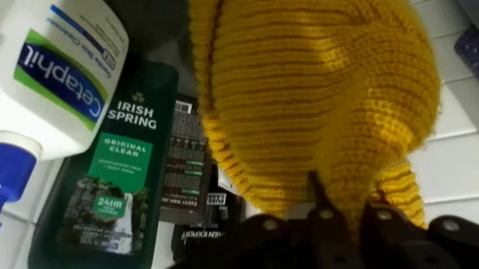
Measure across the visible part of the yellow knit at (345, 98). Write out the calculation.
Real size ~ 9.7 cm
Endpoints: (198, 98), (439, 98)
Size in the image = 439 - 198 = 241 px
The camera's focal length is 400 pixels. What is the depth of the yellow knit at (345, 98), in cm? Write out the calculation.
Depth = focal length * real size / size in the image = 400 * 9.7 / 241 = 16.1 cm
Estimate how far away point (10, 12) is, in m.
0.28
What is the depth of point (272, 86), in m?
0.16
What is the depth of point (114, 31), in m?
0.34
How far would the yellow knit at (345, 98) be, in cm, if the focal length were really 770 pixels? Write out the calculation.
Depth = focal length * real size / size in the image = 770 * 9.7 / 241 = 31.0 cm
